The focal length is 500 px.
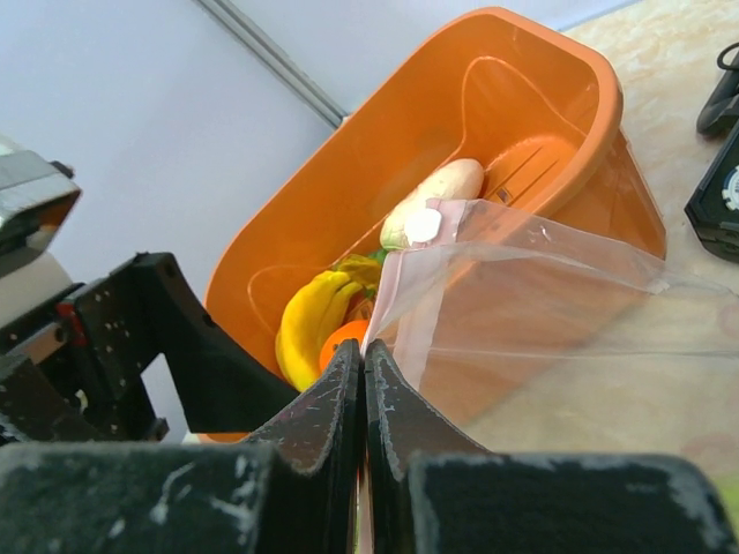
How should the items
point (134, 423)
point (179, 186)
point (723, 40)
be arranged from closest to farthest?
point (134, 423)
point (723, 40)
point (179, 186)

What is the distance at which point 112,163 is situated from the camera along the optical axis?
0.746m

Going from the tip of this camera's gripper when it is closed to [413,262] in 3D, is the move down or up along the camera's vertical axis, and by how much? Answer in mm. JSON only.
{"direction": "up", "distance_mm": 26}

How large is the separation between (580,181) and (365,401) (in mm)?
199

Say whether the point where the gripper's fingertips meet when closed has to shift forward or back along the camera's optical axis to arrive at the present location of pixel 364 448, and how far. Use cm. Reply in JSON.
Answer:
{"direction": "back", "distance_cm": 4.1}

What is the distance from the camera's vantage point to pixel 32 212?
171 millimetres

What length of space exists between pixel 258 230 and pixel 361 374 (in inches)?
17.20

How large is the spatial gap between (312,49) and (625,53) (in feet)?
1.731

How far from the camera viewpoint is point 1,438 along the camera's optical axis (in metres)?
0.153

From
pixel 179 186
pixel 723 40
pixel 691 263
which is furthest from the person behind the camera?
pixel 179 186

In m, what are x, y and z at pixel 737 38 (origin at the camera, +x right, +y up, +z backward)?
(0.323, 0.210, -0.429)

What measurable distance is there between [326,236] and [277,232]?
0.180ft

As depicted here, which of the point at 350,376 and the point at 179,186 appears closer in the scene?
the point at 350,376

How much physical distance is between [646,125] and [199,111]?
2.199ft

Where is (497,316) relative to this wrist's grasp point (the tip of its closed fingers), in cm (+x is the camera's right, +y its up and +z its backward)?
(5.0, 0.6, -4.0)

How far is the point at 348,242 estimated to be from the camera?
0.576 meters

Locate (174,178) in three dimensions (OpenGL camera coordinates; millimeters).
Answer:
(-312, 158, -805)

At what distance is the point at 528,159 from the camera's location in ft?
1.635

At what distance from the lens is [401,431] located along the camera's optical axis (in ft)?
0.267

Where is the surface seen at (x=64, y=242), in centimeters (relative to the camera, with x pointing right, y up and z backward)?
(-43.1, 4.8, -70.6)

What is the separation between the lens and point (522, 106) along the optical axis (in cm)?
47.4

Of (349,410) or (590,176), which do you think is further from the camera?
(590,176)

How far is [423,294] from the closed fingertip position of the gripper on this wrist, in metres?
0.029

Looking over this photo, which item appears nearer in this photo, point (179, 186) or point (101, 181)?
point (101, 181)

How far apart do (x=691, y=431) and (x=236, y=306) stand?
16.24 inches

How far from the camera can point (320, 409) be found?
0.092 m

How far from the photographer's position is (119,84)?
753 mm
